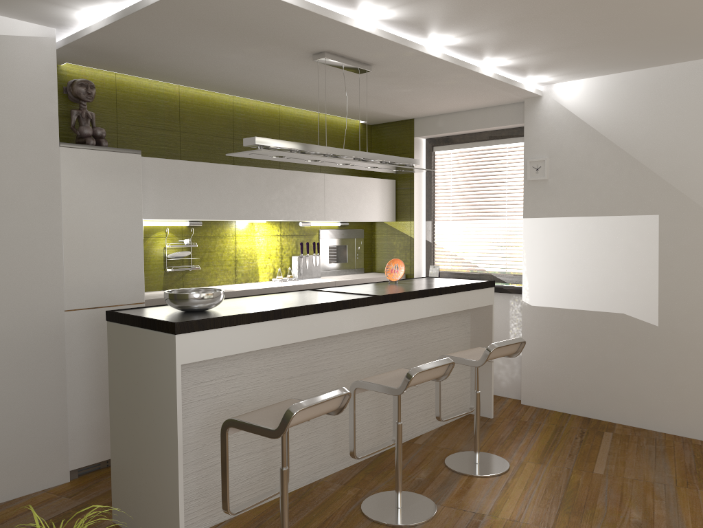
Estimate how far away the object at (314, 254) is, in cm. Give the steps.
Endpoints: (313, 242), (314, 266)
Physical size ~ 23.5 cm
Size in pixels = sqrt((314 - 313)**2 + (266 - 242)**2) = 24 px
Focal length ~ 610 px
Distance from the camera = focal length * physical size / size in pixels = 610 * 23.5 / 24 = 597.3 cm
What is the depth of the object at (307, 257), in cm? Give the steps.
Endpoints: (307, 242), (308, 269)
Physical size ~ 25.1 cm
Size in pixels = sqrt((308 - 307)**2 + (269 - 242)**2) = 27 px
Distance from the camera = focal length * physical size / size in pixels = 610 * 25.1 / 27 = 567.1 cm
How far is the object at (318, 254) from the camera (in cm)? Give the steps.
Endpoints: (319, 241), (319, 267)
Physical size ~ 24.5 cm
Size in pixels = 267 - 241 = 26 px
Distance from the camera = focal length * physical size / size in pixels = 610 * 24.5 / 26 = 574.8 cm
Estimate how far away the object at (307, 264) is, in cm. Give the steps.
Endpoints: (291, 266), (320, 266)
Physical size ~ 27.3 cm
Size in pixels = 320 - 291 = 29 px
Distance from the camera = focal length * physical size / size in pixels = 610 * 27.3 / 29 = 574.2 cm
